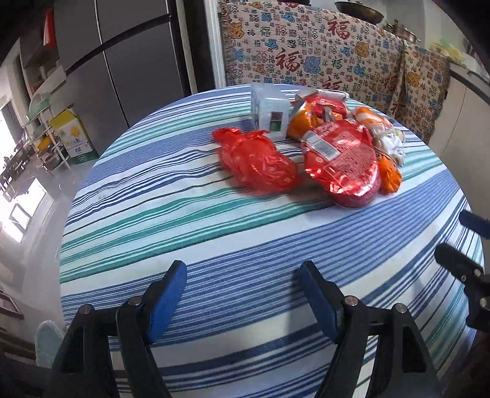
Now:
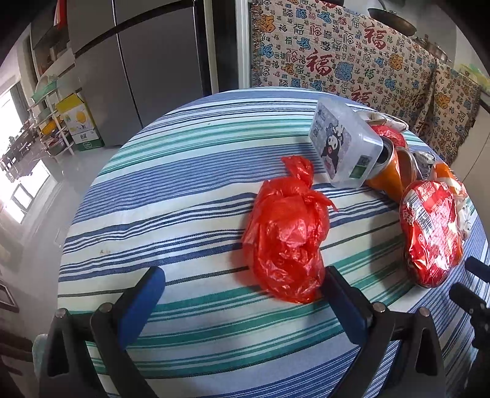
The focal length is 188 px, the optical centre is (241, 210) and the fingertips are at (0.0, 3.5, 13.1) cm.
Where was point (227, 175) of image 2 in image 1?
[185, 144]
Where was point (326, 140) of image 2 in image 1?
[254, 111]
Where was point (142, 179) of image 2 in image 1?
[129, 156]
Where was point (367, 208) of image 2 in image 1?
[291, 151]
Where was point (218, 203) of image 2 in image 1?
[175, 158]
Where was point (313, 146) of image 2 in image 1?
[251, 119]
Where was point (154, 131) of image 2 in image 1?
[139, 128]
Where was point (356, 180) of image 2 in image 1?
[278, 133]
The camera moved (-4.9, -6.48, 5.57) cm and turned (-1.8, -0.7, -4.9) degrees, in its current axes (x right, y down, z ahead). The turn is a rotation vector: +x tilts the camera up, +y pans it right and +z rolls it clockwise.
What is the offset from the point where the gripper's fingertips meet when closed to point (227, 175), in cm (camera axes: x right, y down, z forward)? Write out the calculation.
Same point in image 1: (185, 144)
Lens distortion: too large to triangulate
Depth ≈ 15.5 cm
Right of the camera = (x − centre x) × depth ÷ focal length = (227 − 241) × 15.5 ÷ 188 = -1.2 cm
Down from the camera = (y − centre y) × depth ÷ focal length = (175 − 210) × 15.5 ÷ 188 = -2.9 cm
Offset = (right, down, depth) − fingertips = (-1.2, -2.9, 15.5) − (0.0, 3.5, 13.1) = (-1.2, -6.4, 2.4) cm
Is that point where the fingertips would close? no
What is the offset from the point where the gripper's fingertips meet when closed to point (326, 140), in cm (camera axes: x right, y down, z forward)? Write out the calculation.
Same point in image 1: (254, 111)
Lens distortion: too large to triangulate
Depth ≈ 15.7 cm
Right of the camera ≈ 8.0 cm
Down from the camera ≈ -6.7 cm
Offset = (right, down, depth) − fingertips = (8.0, -6.7, 15.7) − (0.0, 3.5, 13.1) = (8.0, -10.2, 2.6) cm
Is that point where the fingertips would close? no
